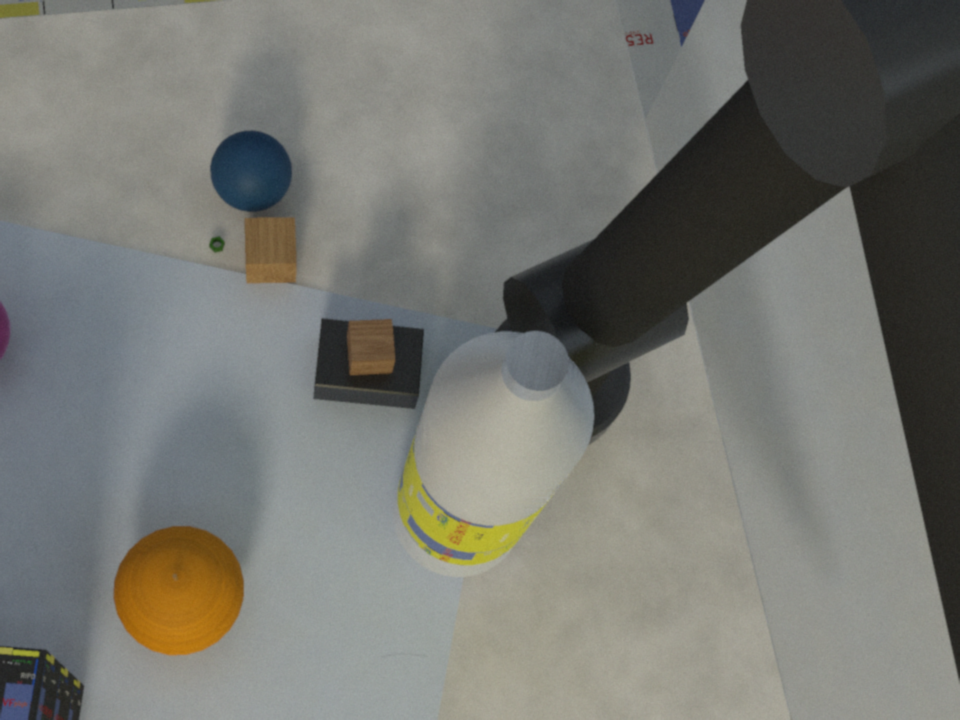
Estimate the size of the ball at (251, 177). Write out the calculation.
Physical span ≈ 5.5 cm
Edges: (251, 130), (251, 211)
Span in pixels = 211 - 130 = 81 px
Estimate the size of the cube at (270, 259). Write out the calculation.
Physical span ≈ 4.5 cm
Edges: (269, 218), (271, 282)
Span in pixels = √((271 - 269)² + (282 - 218)²) = 64 px
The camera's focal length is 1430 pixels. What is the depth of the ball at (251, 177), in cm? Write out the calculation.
Depth = focal length × physical span / span in pixels = 1430 × 5.5 / 81 = 97.1 cm
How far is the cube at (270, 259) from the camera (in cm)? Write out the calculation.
Depth = focal length × physical span / span in pixels = 1430 × 4.5 / 64 = 100.5 cm
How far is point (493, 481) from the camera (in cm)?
72.7
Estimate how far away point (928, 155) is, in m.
0.473
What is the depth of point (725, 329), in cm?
127.5
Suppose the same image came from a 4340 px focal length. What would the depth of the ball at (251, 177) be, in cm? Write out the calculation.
Depth = focal length × physical span / span in pixels = 4340 × 5.5 / 81 = 294.7 cm
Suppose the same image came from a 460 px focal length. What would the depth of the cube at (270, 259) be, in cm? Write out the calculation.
Depth = focal length × physical span / span in pixels = 460 × 4.5 / 64 = 32.3 cm
